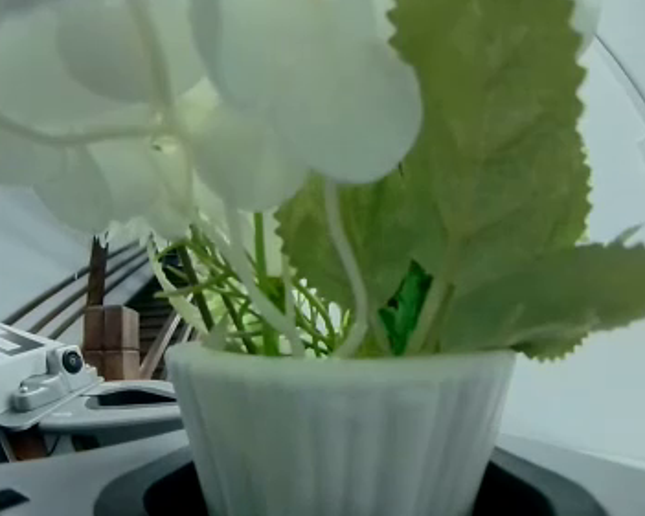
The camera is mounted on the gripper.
### Need depth of point (331, 430) from the camera. In cm, please. Answer in a sentence.
From the viewpoint of this photo, point (331, 430) is 5.0cm away.

### Is point (100, 287) or point (237, 417) the nearer one? Answer in a sentence.
Between point (100, 287) and point (237, 417), the one that comes first in depth is point (237, 417).

### Checking: how far is point (344, 382) from my camera right now in cm? Answer in a sentence.
The distance between the lens and point (344, 382) is 5.0cm.

### From where this photo was taken, how far away is point (254, 393) in cm? Answer in a sentence.
The depth of point (254, 393) is 5.3cm.

### Along the viewing direction, how far away is point (351, 456) in cm? Answer in a sentence.
The estimated depth of point (351, 456) from the camera is 5.0cm.

### Depth reading at point (379, 437) in cm? Answer in a sentence.
The distance from the camera to point (379, 437) is 5.0cm.

